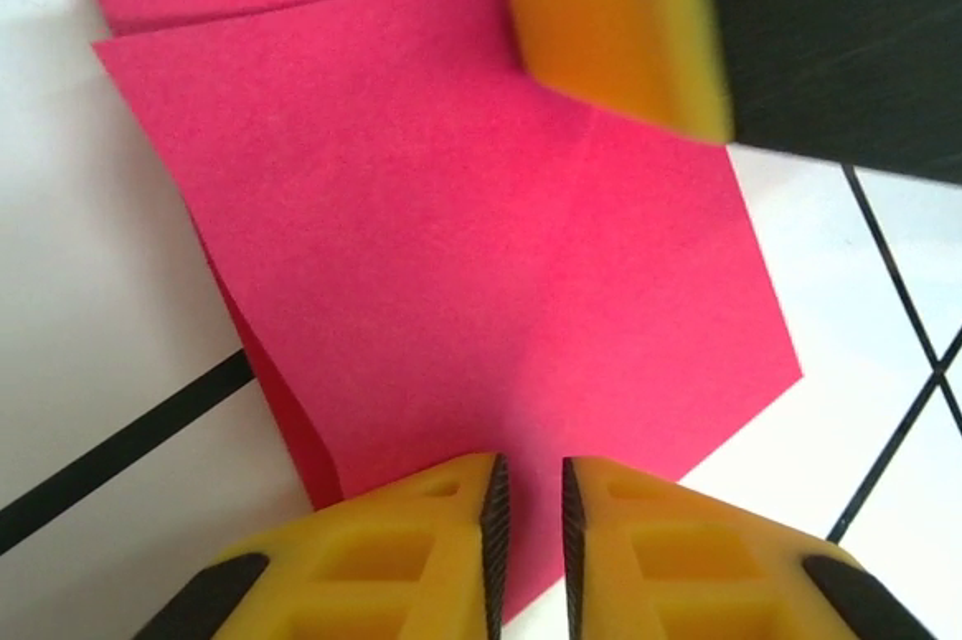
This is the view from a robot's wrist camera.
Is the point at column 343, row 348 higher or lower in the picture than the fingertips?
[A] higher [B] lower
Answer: A
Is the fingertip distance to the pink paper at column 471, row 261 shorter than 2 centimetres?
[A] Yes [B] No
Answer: B
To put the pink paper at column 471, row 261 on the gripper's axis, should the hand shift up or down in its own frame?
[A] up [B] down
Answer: A
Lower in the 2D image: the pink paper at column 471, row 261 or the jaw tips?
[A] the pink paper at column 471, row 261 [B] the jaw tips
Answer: B
